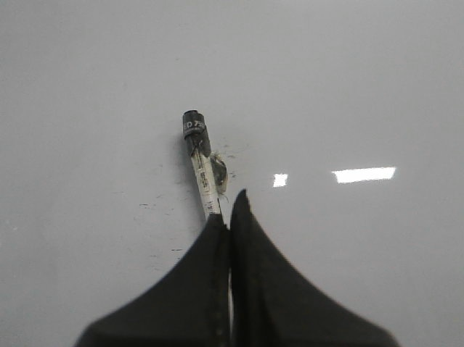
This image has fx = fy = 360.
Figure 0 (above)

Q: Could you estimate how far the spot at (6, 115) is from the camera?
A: approx. 34.5 cm
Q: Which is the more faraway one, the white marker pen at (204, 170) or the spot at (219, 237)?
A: the white marker pen at (204, 170)
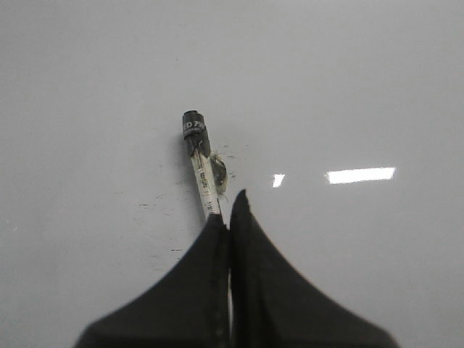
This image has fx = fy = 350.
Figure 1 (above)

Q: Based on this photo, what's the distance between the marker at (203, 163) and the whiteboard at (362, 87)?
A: approx. 16.8 cm
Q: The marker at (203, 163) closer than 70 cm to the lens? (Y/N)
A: Y
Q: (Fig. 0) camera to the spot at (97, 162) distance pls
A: approx. 33.7 cm
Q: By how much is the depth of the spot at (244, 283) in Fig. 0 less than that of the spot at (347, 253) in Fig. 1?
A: 22.2 cm
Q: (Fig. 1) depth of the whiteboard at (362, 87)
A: approx. 33.8 cm
